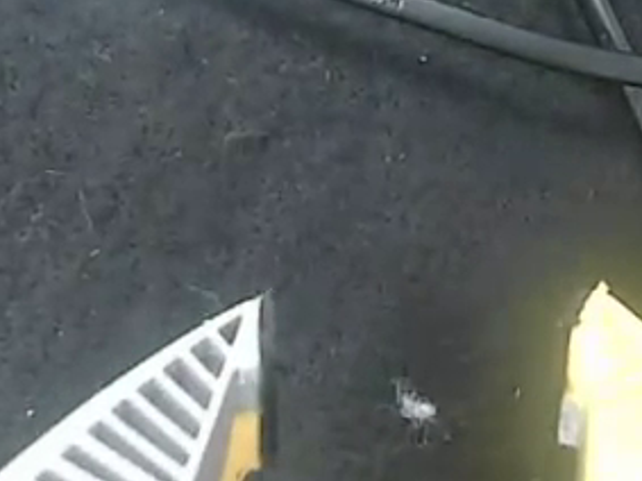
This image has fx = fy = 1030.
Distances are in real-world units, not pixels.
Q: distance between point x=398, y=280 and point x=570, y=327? 3.0 cm
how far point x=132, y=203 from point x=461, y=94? 5.9 cm
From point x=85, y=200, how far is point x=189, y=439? 7.7 cm
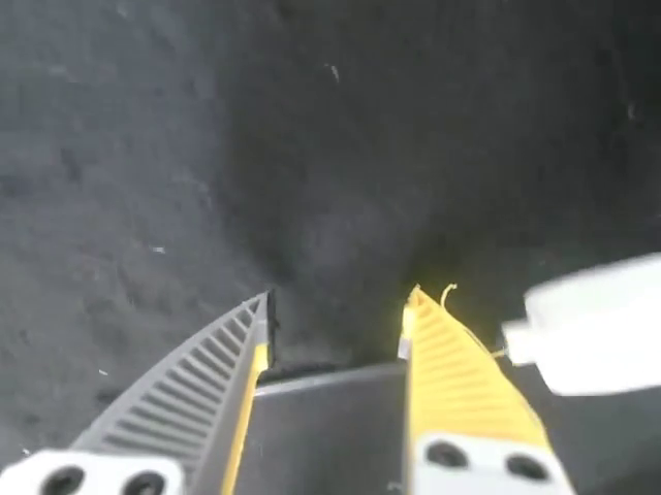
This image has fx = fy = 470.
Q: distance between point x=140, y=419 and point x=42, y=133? 7.2 cm
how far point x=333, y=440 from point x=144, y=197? 11.1 cm
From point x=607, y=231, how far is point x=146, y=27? 12.7 cm
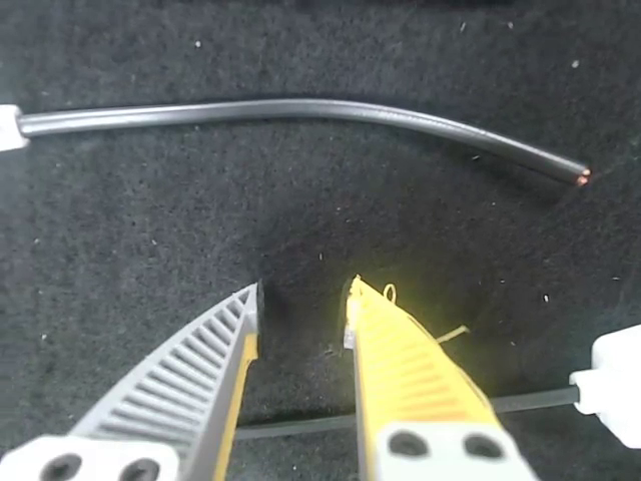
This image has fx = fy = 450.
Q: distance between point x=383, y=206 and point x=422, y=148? 1.8 cm
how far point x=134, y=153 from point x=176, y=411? 6.4 cm
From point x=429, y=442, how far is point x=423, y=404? 1.1 cm
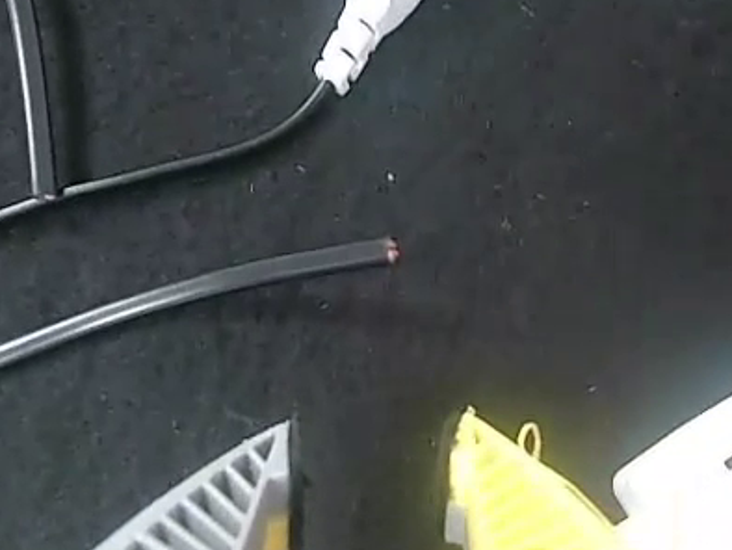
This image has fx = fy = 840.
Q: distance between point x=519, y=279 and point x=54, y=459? 9.8 cm
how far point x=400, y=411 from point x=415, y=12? 9.4 cm
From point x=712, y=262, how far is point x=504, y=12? 7.4 cm
